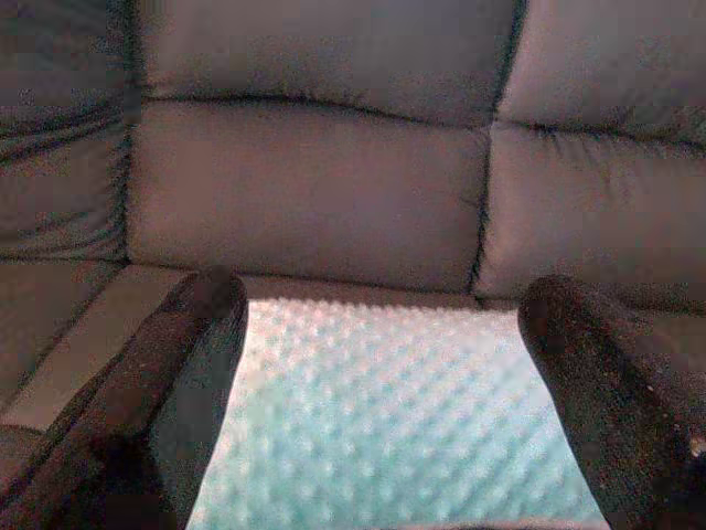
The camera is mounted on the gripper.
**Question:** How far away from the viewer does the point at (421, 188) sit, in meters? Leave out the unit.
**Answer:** 0.655

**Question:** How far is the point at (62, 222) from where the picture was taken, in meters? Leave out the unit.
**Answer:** 0.622

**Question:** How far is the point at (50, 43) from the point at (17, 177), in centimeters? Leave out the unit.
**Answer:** 18.0

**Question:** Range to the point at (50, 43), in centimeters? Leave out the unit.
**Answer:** 56.3

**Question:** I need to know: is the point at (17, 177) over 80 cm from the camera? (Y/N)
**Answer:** N.

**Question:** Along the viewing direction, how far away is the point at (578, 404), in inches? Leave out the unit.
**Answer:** 3.1

